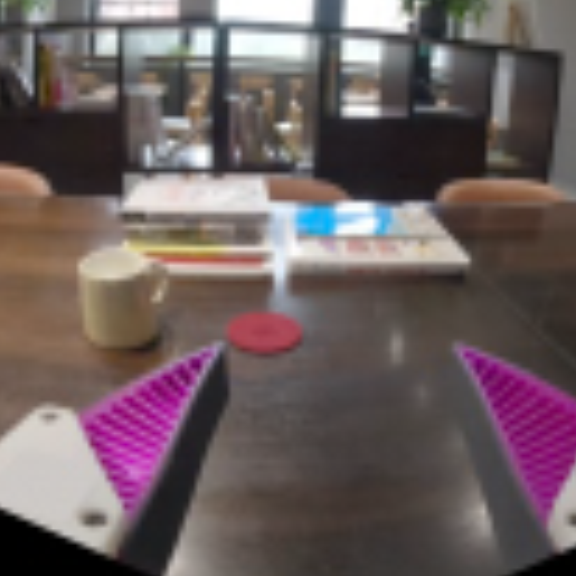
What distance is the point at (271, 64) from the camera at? 217.9 inches
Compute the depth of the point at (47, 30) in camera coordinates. 59.7 inches
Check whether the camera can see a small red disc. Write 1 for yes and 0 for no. 1
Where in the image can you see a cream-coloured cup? (125, 299)
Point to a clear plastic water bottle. I don't see a clear plastic water bottle.
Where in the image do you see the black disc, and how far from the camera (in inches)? This image doesn't seem to have a black disc in it.
